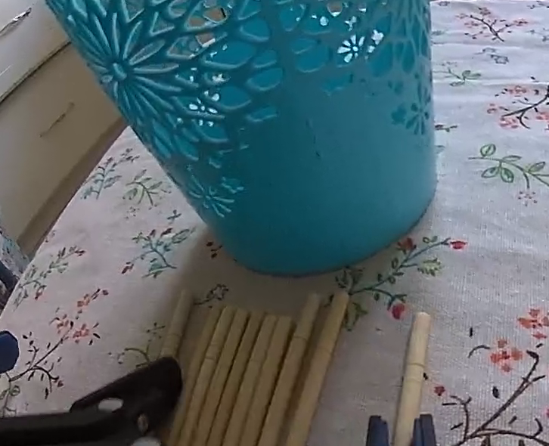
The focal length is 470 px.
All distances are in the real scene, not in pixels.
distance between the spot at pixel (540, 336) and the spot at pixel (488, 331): 1.7 cm.
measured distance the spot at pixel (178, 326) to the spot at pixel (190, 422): 4.4 cm.
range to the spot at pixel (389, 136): 14.1 cm.
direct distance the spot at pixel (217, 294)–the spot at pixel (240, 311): 1.9 cm.
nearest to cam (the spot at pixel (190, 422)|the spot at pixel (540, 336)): The spot at pixel (540, 336).
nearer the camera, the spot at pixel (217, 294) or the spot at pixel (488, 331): The spot at pixel (488, 331).
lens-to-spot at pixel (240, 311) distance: 17.1 cm.
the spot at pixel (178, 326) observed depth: 17.9 cm.
